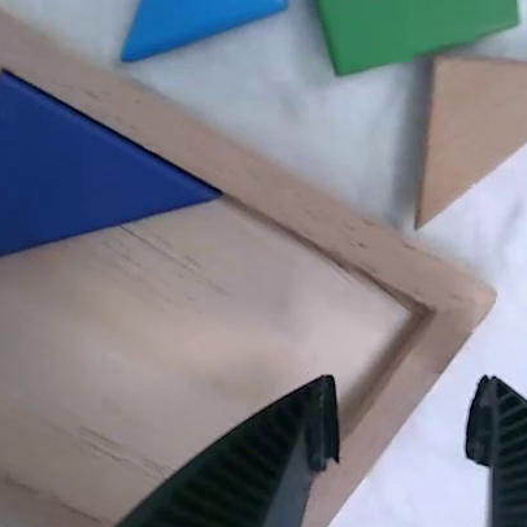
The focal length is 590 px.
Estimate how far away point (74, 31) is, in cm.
12.3
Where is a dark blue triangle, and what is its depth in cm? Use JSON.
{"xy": [52, 190], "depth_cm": 13.1}
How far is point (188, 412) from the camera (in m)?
0.155
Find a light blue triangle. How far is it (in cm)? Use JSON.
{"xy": [195, 20], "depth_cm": 11.3}
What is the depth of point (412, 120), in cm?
12.5
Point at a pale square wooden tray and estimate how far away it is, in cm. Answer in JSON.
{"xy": [155, 352], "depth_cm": 14.9}
